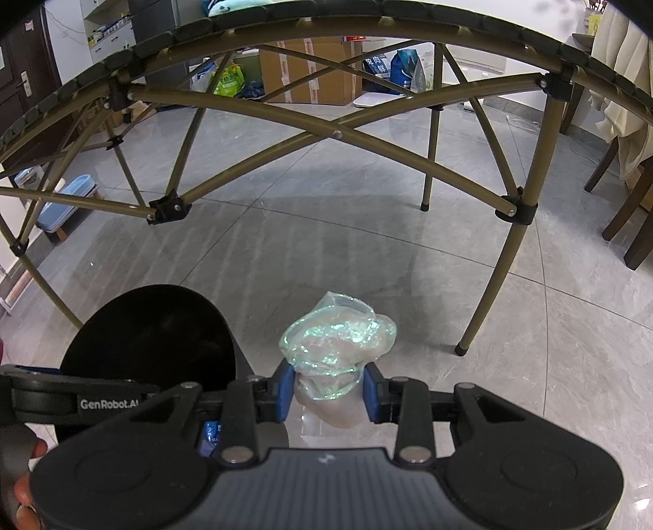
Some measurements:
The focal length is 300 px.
Q1. Which has the lower depth value, pixel [432, 374] or pixel [375, 175]?
A1. Pixel [432, 374] is the nearer one.

Q2. the depth at pixel [143, 232]? (Unit: centimeters)
A2. The depth is 80.8 centimetres.

Q3. Next: depth of pixel [478, 177] minus depth of pixel [308, 304]. (Unit: centimeters)
A3. 29.1 centimetres.

Q4. Tell me whether pixel [327, 106] is closer to the camera than pixel [564, 423]. Yes or no?
A4. No

Q5. Determine the distance from pixel [327, 106] to pixel [432, 374]. (Unit: centimeters)
A5. My estimate is 148.2 centimetres.

